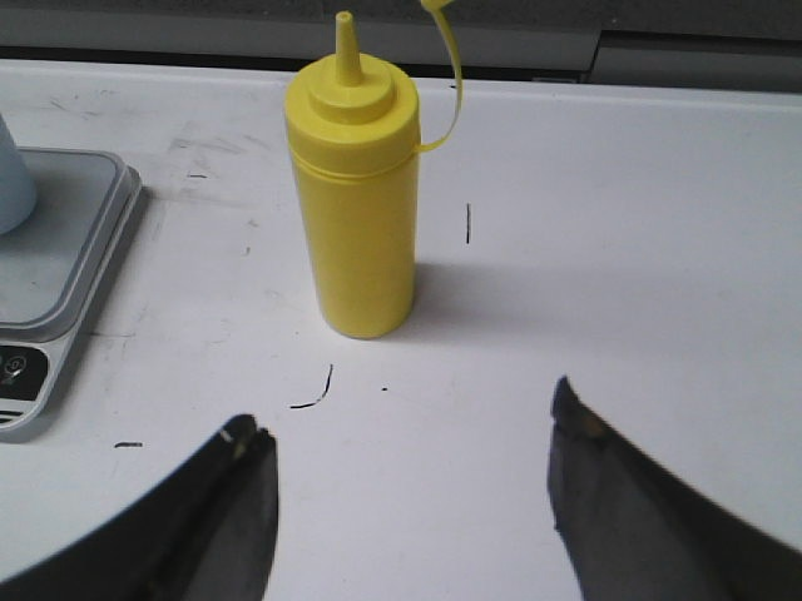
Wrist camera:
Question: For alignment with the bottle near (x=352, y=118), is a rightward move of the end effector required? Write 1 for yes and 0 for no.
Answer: 0

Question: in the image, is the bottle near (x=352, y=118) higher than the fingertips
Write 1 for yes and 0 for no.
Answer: 1

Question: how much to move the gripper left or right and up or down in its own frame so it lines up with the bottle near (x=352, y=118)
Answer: 0.9 in to the left and 1.8 in up

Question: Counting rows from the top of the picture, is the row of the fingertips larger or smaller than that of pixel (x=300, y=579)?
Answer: smaller

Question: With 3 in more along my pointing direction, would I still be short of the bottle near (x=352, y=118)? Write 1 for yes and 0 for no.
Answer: 1

